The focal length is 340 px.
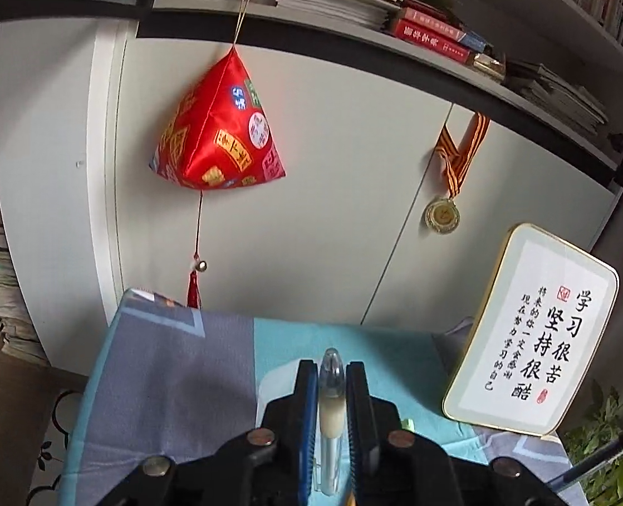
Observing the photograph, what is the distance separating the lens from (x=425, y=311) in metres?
0.729

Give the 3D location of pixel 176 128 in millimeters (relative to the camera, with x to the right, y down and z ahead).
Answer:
(-166, -154, 376)

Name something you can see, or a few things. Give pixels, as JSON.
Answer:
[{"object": "clear-capped white pen", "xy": [332, 423]}]

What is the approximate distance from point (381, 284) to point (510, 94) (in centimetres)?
45.2

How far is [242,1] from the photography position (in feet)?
1.308

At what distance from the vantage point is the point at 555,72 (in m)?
0.690

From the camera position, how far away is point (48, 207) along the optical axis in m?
0.457

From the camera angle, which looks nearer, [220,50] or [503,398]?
[503,398]

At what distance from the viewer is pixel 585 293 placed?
1.028ft

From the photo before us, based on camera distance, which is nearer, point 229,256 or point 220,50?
point 220,50

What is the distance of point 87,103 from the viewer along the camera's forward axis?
38.1 cm

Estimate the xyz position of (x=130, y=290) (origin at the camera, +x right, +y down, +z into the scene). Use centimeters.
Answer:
(-24.9, 4.6, 41.9)

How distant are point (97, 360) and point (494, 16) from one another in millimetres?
1053

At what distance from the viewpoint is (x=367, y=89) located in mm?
471

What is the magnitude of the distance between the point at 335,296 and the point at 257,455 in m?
0.620

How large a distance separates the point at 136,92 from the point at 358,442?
0.550 meters

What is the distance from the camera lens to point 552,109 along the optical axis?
59.1 cm
